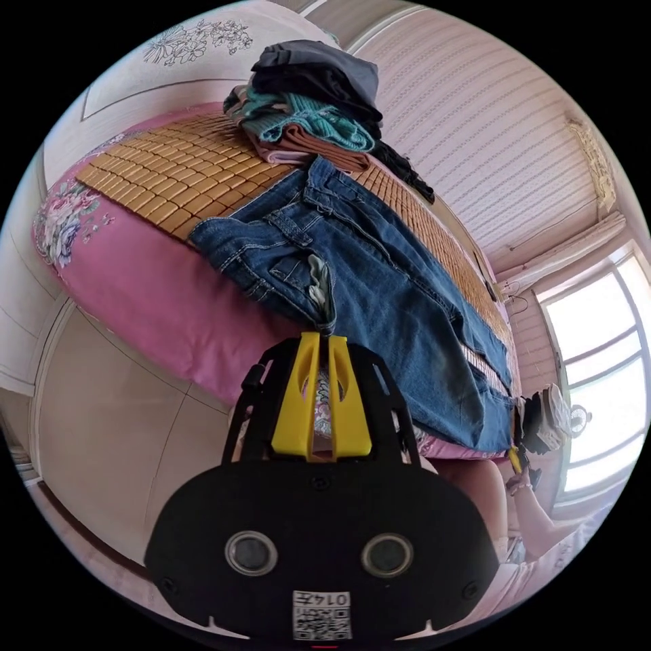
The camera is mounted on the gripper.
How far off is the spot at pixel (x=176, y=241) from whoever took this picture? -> Close to 0.168 metres.
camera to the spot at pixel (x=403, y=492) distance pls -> Roughly 0.041 metres.
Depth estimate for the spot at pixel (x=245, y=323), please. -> Roughly 0.189 metres.
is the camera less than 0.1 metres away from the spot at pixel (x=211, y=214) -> No
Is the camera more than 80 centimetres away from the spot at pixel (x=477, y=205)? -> Yes
